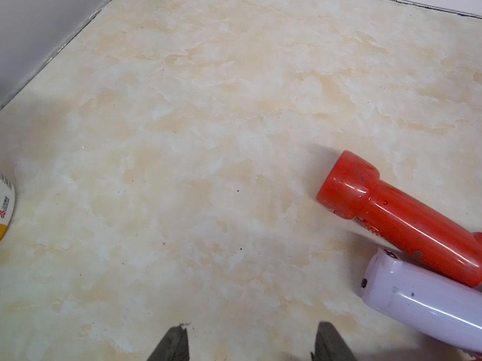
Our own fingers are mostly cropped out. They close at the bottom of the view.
left or right of the gripper, the red flashlight at <455, 251>?
Right.
